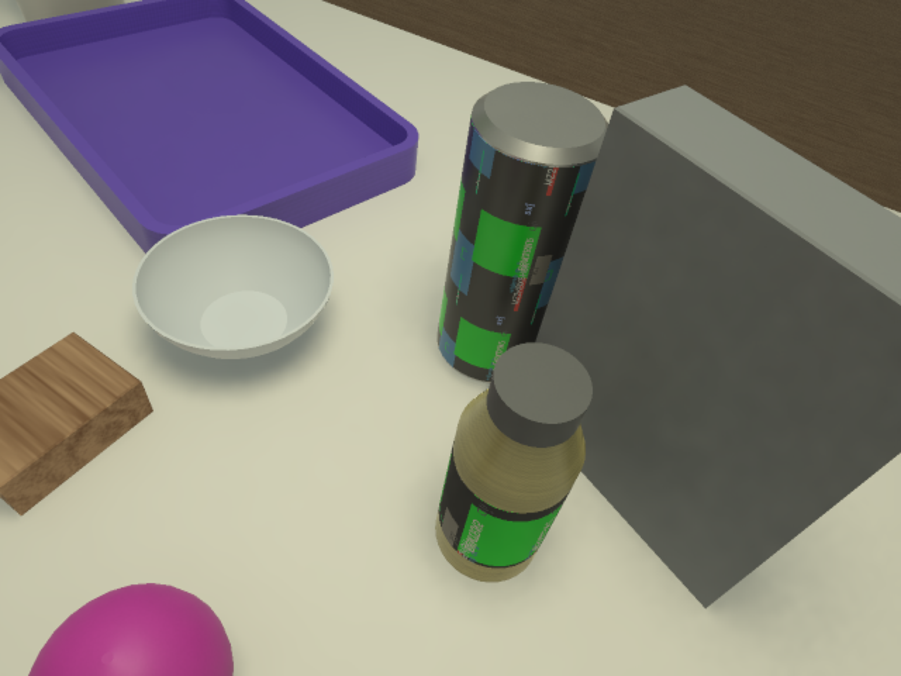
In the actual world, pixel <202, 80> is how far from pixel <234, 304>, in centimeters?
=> around 22cm
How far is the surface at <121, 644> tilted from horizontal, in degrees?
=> around 9 deg
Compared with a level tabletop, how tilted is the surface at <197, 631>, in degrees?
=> around 51 deg
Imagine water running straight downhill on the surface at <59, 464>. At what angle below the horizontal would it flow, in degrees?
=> around 90 deg
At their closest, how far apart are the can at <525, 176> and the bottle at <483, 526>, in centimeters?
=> around 5cm
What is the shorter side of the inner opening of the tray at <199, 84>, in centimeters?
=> around 17cm
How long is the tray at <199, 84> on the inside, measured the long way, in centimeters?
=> around 25cm
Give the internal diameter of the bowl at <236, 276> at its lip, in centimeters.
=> around 9cm
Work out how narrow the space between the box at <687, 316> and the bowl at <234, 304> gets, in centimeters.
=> around 10cm
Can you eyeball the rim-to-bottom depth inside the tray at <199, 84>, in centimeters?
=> around 2cm
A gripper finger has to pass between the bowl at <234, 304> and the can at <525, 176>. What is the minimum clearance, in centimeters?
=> around 5cm
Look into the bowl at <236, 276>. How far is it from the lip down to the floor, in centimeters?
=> around 3cm
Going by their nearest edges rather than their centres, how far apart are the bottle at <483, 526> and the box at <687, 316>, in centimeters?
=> around 3cm
